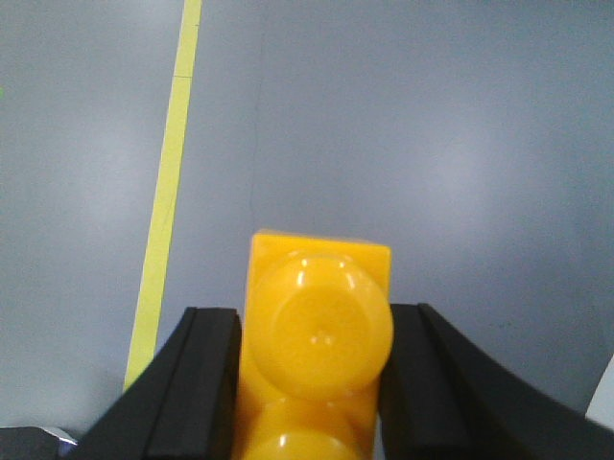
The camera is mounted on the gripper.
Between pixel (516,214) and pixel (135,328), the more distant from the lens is pixel (516,214).
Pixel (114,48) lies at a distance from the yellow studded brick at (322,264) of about 1.44 m.
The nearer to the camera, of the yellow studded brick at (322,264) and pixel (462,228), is the yellow studded brick at (322,264).
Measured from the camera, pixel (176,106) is 1.27 m away.
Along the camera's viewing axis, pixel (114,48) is 1.35 m out.
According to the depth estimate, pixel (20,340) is 1.09 m from the camera.
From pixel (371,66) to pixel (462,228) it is 0.53 m.
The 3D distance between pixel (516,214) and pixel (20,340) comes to 1.26 m.
